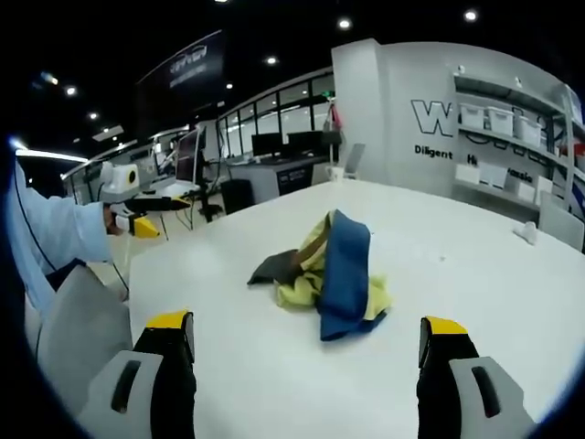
For this image, determine the depth of the surface at (427, 133). (in meters) Return JSON.
Answer: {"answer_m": 1.9}
Distance of the surface at (357, 207) from the lens (meters)? Return JSON.
Answer: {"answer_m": 0.7}
Which of the surface at (245, 151) and the surface at (290, 91) is at the greater distance from the camera? Return JSON.
Answer: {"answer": "surface at (245, 151)"}
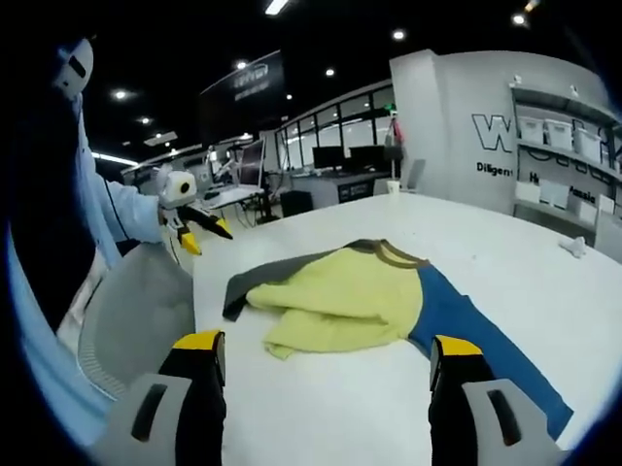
For this image, determine the depth of the surface at (349, 179). (in meters) Return JSON.
Answer: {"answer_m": 2.4}
Distance of the surface at (465, 242) from the lens (meters)? Return JSON.
Answer: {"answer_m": 0.5}
Which of the surface at (327, 245) and the surface at (325, 347) is at the greater distance from the camera? Return JSON.
Answer: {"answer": "surface at (327, 245)"}
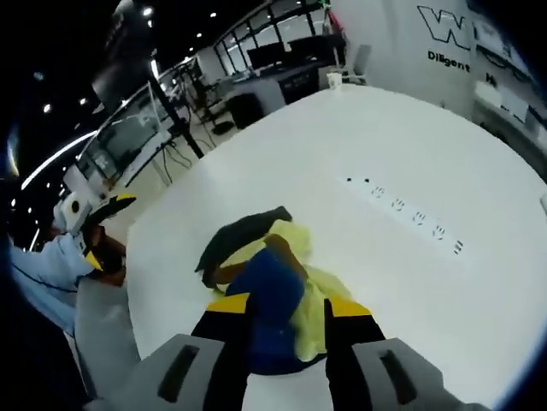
For this image, determine the depth of the surface at (386, 180). (in meters) Return JSON.
Answer: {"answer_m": 0.3}
Distance of the surface at (249, 172) from the lens (meters)? Return JSON.
Answer: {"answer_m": 0.4}
Which of the surface at (176, 332) and the surface at (142, 192) is at the greater distance from the camera? Return JSON.
Answer: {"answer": "surface at (142, 192)"}
